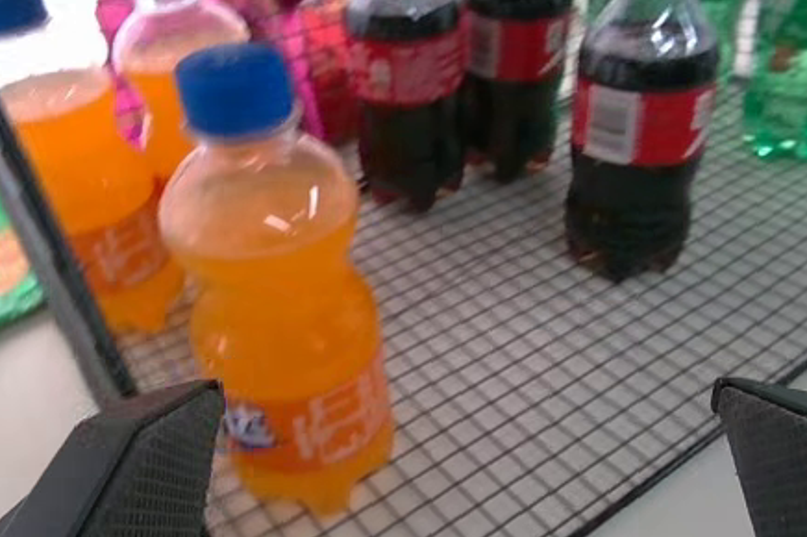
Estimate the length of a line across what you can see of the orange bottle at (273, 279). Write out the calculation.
Real size ≈ 4.8 cm
Opposite edges: (194, 293), (355, 266)
Size in pixels = √((355 - 194)² + (293 - 266)²) = 163 px
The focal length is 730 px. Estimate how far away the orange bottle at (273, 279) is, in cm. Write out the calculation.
Distance = focal length · real size / size in pixels = 730 · 4.8 / 163 = 21.5 cm
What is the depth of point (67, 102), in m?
0.278
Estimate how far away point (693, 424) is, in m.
0.287
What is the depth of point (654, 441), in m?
0.282
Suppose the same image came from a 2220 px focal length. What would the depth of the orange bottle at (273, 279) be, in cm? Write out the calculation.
Distance = focal length · real size / size in pixels = 2220 · 4.8 / 163 = 65.4 cm
